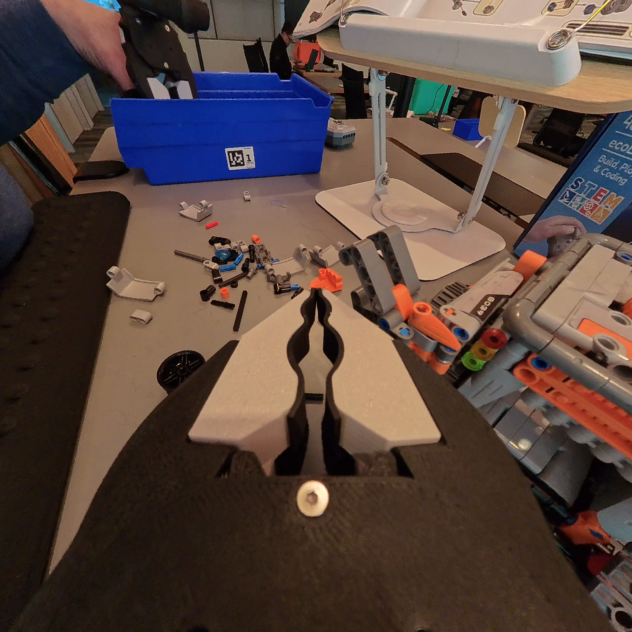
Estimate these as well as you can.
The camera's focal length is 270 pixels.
Question: i need the depth for the spot at pixel (x=288, y=156)
1) 207 millimeters 2) 418 millimeters
Answer: 2

Question: i need the depth for the spot at pixel (x=438, y=74)
1) 105 millimeters 2) 24 millimeters 3) 50 millimeters 4) 220 millimeters
Answer: 4

Question: i need the depth for the spot at pixel (x=398, y=188)
1) 420 millimeters 2) 245 millimeters
Answer: 1

Question: i need the depth for the spot at pixel (x=211, y=83)
1) 472 millimeters 2) 233 millimeters 3) 957 millimeters
Answer: 1

Question: i need the depth for the spot at pixel (x=41, y=285)
1) 74 millimeters 2) 127 millimeters 3) 219 millimeters
Answer: 3

Question: i need the depth for the spot at pixel (x=245, y=396)
1) 74 millimeters 2) 16 millimeters 3) 35 millimeters
Answer: 1

